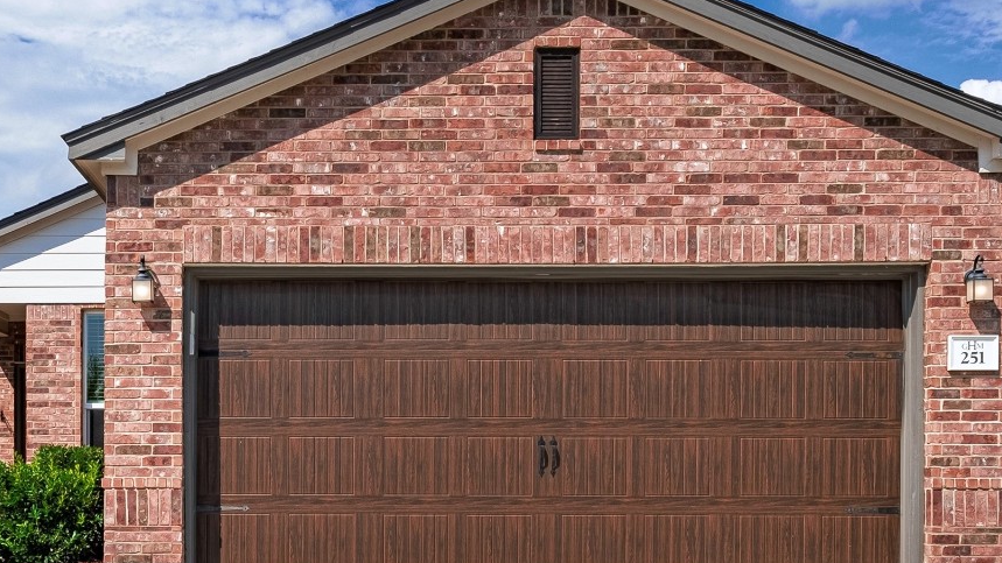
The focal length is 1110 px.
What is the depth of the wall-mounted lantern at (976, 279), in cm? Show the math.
Endpoints: (977, 254), (982, 303)
Actual span ≈ 39.5 cm
Apparent span = sqrt((982 - 977)^2 + (303 - 254)^2) = 49 px
Distance from the camera = focal length * actual span / apparent span = 1110 * 39.5 / 49 = 894.8 cm
